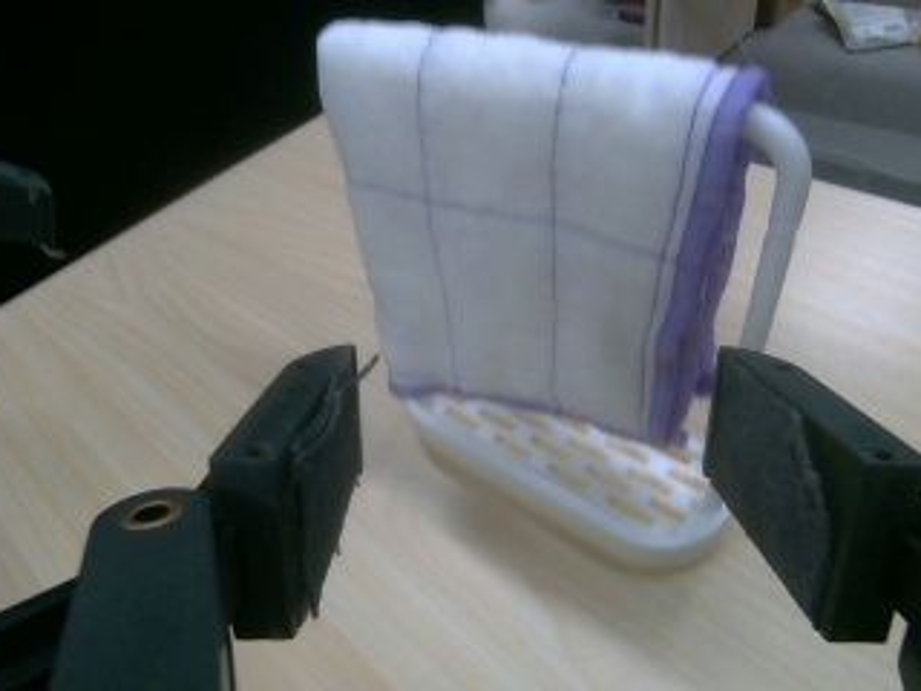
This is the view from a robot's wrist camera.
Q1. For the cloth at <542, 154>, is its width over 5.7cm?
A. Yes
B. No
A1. A.

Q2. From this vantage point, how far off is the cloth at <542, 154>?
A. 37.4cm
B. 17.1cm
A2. B.

